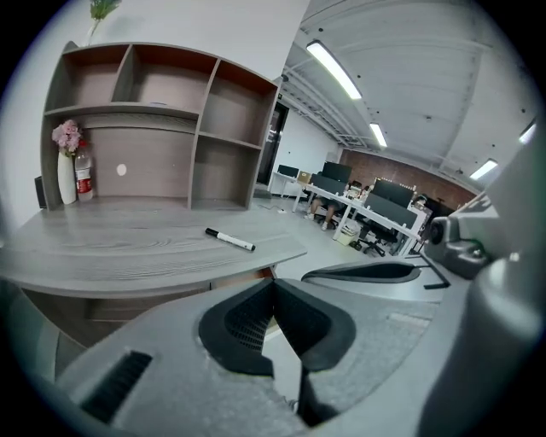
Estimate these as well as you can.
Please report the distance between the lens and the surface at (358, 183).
3.417 m
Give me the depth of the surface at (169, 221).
0.328 m
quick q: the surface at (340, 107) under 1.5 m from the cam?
no
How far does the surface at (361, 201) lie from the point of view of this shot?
1.860 m
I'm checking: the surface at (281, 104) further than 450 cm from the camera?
no
